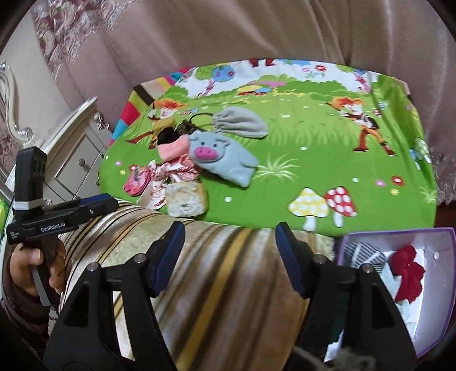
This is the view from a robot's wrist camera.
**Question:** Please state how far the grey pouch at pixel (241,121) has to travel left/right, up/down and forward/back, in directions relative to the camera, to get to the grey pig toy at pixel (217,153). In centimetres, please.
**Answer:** 4.6 cm left, then 8.7 cm down, then 10.0 cm back.

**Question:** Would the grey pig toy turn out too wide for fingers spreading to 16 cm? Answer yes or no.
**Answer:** No.

